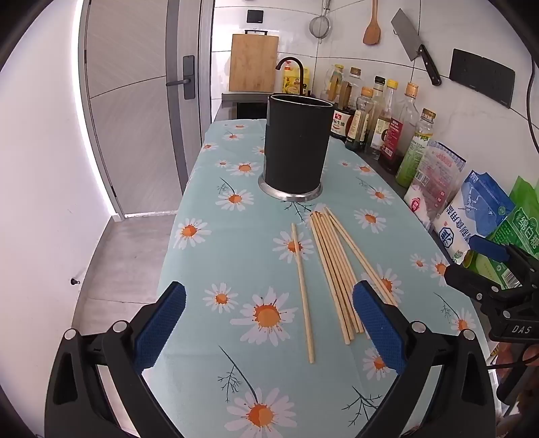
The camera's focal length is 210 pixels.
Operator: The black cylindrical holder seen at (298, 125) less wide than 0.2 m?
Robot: yes
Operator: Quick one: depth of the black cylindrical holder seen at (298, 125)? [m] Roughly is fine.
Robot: The camera is 0.27 m from the black cylindrical holder seen at (298, 125).
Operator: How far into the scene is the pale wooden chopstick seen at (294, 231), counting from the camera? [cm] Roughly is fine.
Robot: Estimated at 29 cm.
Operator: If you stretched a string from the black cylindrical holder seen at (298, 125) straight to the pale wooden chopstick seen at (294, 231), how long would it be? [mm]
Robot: Best guess: 151 mm.
